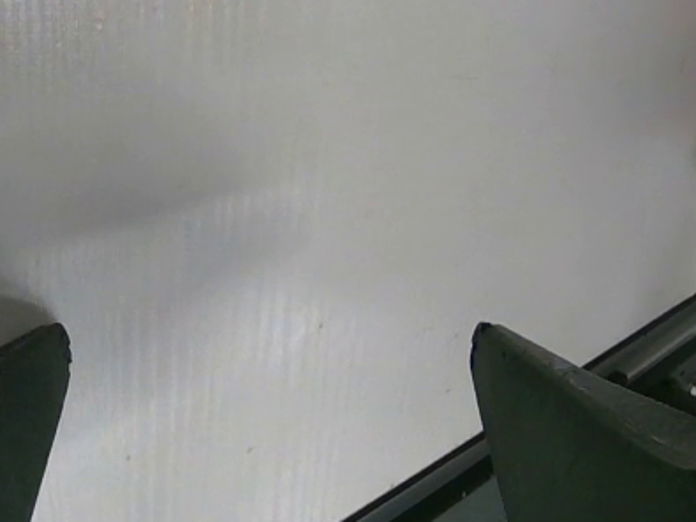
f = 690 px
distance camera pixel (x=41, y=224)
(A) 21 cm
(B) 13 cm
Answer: (B) 13 cm
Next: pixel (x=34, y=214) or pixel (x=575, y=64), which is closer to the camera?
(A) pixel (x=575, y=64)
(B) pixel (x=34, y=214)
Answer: (B) pixel (x=34, y=214)
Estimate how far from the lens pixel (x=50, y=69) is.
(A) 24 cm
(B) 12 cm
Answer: (B) 12 cm
